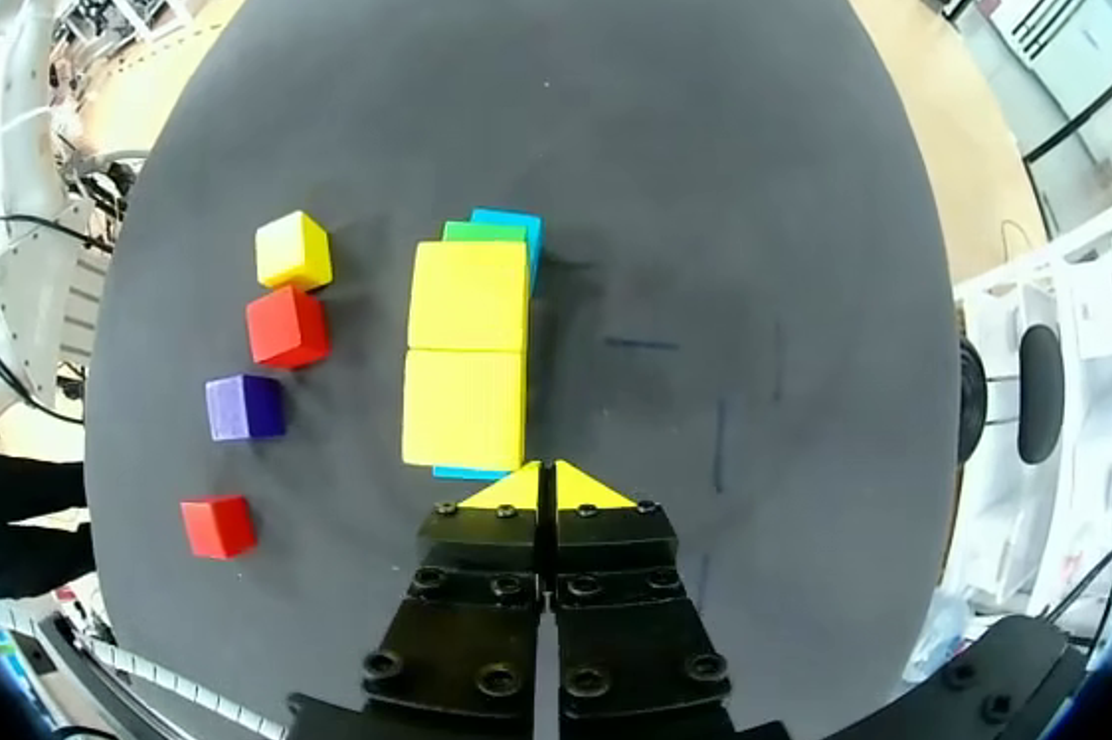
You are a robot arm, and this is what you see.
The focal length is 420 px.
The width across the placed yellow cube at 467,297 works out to 3.0 centimeters.
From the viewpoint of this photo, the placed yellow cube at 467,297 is 10.5 centimeters away.
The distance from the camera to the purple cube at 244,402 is 14.9 centimeters.
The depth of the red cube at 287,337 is 15.8 centimeters.
